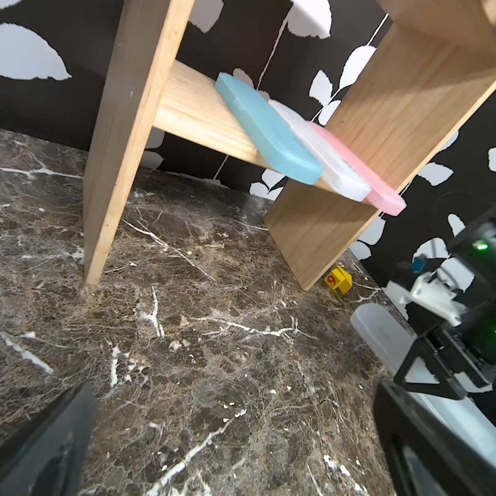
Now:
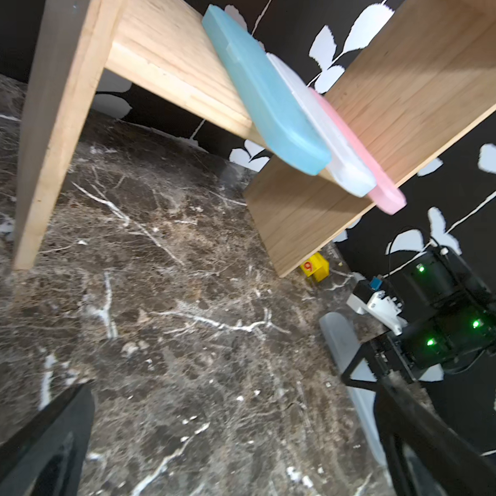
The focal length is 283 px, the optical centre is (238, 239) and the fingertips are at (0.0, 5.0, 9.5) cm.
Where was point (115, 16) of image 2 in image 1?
[159, 93]
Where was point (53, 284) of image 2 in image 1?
[114, 295]
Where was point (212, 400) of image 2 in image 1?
[248, 391]
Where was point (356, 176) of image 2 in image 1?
[352, 184]
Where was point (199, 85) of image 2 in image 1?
[215, 129]
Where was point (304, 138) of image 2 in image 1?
[299, 157]
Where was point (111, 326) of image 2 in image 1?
[159, 328]
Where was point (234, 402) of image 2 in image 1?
[268, 395]
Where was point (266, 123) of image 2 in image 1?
[267, 149]
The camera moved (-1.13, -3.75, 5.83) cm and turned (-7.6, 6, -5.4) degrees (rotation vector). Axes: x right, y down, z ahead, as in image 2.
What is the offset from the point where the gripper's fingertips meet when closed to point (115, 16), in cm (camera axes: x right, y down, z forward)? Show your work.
In image 1: (159, 93)
Lens distortion: small
Without the rotation = (159, 93) rotated by (7.6, -6, 5.4) degrees = (135, 26)
Shift in x = 135 - 115 = 20 px
Pixels from centre = 135 - 238 = -103 px
Depth = (focal length · move right - pixels from centre · move ahead) / shift = (283 · (-1.13) - (-103) · 5.83) / 20 = (-319.79 - (-600.49)) / 20 = 280.7 / 20 = 14.0 cm
Right of the camera ≈ -6.1 cm
Down from the camera ≈ -10.3 cm
From the fingertips = (right, down, depth) - fingertips = (-6.1, -10.3, 14.0) - (0.0, 5.0, 9.5) = (-6.1, -15.3, 4.5) cm
Between the fingers? no
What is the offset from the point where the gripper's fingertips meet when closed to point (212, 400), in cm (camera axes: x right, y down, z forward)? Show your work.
In image 1: (248, 391)
Lens distortion: small
Without the rotation = (248, 391) rotated by (7.6, -6, 5.4) degrees = (207, 345)
Shift in y = 345 - 400 = -55 px
Pixels from centre = 345 - 239 = 106 px
Depth = (focal length · move down - pixels from centre · move ahead) / shift = (283 · (-3.75) - 106 · 5.83) / (-55) = (-1061.25 - 617.98) / (-55) = -1679.23 / (-55) = 30.5 cm
Right of the camera ≈ -2.7 cm
Down from the camera ≈ 16.3 cm
From the fingertips = (right, down, depth) - fingertips = (-2.7, 16.3, 30.5) - (0.0, 5.0, 9.5) = (-2.7, 11.3, 21.0) cm
Between the fingers? no
